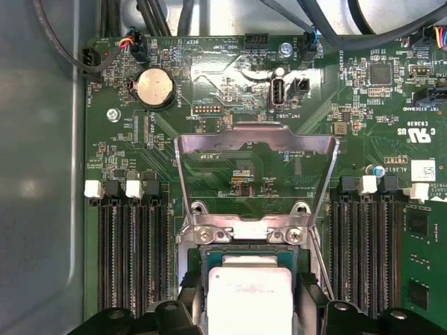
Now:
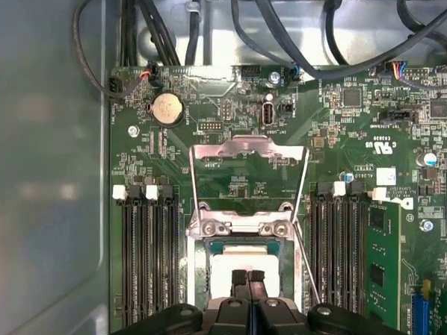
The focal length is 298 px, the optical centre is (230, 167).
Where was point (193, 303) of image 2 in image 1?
hidden
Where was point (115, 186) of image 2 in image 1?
[87, 182]
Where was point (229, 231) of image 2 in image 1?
[230, 238]
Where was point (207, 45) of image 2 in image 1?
[204, 13]
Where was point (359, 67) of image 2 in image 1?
[391, 35]
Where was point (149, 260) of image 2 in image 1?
[131, 273]
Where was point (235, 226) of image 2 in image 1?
[238, 231]
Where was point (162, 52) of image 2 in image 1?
[150, 21]
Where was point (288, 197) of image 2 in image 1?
[302, 196]
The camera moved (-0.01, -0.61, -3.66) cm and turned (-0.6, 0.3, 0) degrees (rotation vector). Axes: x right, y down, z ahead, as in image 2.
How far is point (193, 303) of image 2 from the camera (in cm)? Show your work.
Match in image 1: hidden, so can't triangulate
Estimated depth ~ 19.4 cm
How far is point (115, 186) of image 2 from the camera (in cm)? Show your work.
Match in image 1: (87, 182)
Lens distortion: small
Corrected for the turn = (87, 182) rotated by (0.6, -0.3, 0) degrees = (85, 179)
Shift in x = 85 - 115 = -30 px
Pixels from centre = 85 - 230 = -145 px
Depth = (focal length * move right - pixels from centre * move ahead) / shift = (298 * (-0.01) - (-145) * (-3.66)) / (-30) = (-2.98 - 530.7) / (-30) = -533.68 / (-30) = 17.8 cm
